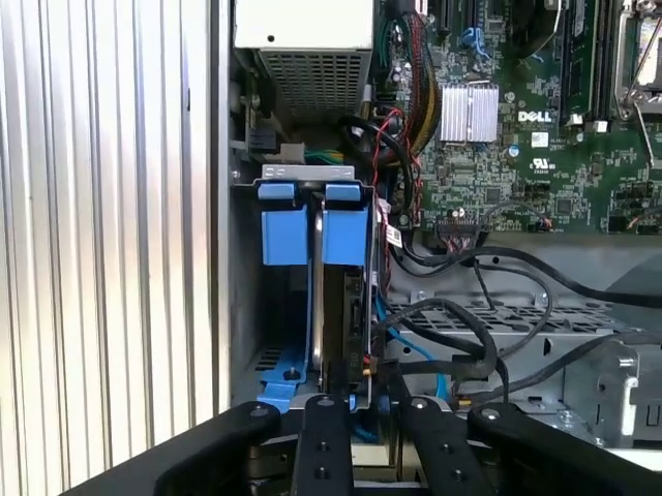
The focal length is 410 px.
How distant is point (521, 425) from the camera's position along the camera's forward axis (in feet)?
0.310

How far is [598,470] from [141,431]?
0.377 meters

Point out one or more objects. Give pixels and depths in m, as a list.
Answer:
- perforated grey metal cage (538, 332): 0.261 m
- blue-framed silver-grey disk (344, 231): 0.198 m
- ribbed aluminium table (102, 259): 0.355 m
- grey sheet-metal case wall (221, 206): 0.186 m

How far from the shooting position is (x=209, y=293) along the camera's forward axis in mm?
359

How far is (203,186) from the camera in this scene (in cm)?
35.4

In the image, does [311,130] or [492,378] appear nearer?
[492,378]

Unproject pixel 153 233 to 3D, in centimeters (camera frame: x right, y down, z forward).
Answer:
(-15.3, -1.8, 35.5)

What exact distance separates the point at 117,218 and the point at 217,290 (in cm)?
21.5

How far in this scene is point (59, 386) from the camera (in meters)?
0.360

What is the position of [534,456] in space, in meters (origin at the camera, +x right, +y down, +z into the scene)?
(0.043, 0.043, 0.085)

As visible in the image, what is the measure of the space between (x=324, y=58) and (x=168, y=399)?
1.022 ft

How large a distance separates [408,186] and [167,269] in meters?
0.220

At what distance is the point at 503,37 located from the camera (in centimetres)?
32.1

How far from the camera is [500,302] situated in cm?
35.1

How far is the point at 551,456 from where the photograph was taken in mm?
82

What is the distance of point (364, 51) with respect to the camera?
0.606 feet

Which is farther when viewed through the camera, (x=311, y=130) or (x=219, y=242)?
(x=311, y=130)
